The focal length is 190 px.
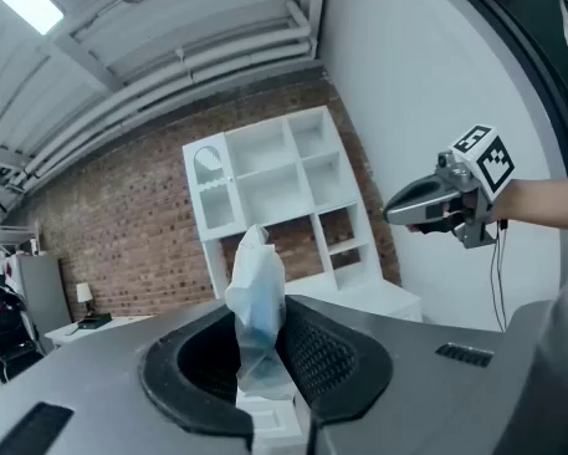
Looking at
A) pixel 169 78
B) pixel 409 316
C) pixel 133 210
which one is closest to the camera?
pixel 409 316

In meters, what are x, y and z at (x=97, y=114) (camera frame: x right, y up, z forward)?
(-1.543, 0.915, 0.941)

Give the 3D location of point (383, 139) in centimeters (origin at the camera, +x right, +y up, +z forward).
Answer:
(70.6, 58.7, 116.5)

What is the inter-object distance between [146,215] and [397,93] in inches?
80.86

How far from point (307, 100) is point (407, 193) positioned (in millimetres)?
1568

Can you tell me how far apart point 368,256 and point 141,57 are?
2.42m

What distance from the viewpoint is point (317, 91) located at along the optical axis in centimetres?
143.2

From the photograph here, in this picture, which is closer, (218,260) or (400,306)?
(400,306)

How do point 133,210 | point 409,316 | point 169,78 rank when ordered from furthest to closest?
point 133,210
point 169,78
point 409,316

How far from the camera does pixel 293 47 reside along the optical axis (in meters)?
1.11

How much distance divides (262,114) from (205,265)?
52.80 inches

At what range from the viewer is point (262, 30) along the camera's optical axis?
115.6cm

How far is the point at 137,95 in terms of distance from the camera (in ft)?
3.46

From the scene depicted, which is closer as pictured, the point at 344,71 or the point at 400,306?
the point at 400,306

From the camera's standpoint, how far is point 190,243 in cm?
140.0

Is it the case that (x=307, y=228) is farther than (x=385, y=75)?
Yes

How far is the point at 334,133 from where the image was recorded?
112.9cm

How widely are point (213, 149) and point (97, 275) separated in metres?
1.77

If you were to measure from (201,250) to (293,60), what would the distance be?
1.79 metres

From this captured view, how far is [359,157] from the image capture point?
4.752 ft

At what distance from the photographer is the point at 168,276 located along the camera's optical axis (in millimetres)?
1391

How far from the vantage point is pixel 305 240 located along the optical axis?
1438mm

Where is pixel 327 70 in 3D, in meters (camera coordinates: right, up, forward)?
(0.461, 1.465, 1.423)
